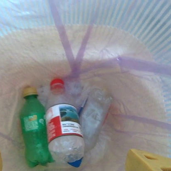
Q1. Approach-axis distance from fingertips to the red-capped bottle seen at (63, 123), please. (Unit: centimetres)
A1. About 15 cm.

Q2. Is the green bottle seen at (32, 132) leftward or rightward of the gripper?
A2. Left.

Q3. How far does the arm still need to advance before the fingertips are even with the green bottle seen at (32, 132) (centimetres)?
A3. About 18 cm.

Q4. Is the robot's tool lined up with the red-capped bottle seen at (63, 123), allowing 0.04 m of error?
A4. No.

